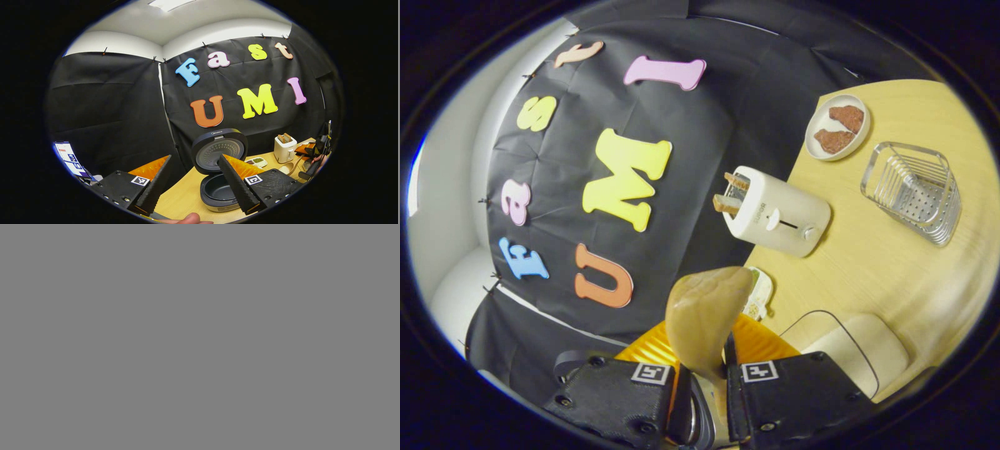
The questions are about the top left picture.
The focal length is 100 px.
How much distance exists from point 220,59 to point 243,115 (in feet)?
2.212

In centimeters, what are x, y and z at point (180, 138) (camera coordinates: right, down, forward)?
(-18.4, 30.9, 100.5)

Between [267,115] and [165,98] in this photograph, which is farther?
[165,98]

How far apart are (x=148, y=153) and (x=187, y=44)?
1.823 metres

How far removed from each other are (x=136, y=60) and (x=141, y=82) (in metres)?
0.308

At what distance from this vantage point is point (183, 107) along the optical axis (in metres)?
0.991

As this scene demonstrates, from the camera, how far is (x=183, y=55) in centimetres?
101.6

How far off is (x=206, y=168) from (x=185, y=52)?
4.263 ft

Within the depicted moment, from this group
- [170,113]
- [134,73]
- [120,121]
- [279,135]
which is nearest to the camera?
[279,135]

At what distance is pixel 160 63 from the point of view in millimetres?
1079

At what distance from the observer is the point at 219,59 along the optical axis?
880 millimetres

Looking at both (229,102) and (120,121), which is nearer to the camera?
(120,121)

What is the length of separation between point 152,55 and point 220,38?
117.5 cm

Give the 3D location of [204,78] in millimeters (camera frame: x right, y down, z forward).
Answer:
(68, -383, 937)

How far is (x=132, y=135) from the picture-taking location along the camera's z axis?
66.1cm

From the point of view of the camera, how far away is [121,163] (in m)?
0.498

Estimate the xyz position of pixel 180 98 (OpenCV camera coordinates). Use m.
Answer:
(-0.180, -0.171, 1.006)

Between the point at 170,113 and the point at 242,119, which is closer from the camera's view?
the point at 242,119

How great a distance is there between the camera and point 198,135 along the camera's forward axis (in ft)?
3.075

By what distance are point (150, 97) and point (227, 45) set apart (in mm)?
1064

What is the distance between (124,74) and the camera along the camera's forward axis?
64.8 centimetres

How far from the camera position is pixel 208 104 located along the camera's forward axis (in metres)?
0.920

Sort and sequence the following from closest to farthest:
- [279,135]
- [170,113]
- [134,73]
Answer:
[279,135], [134,73], [170,113]
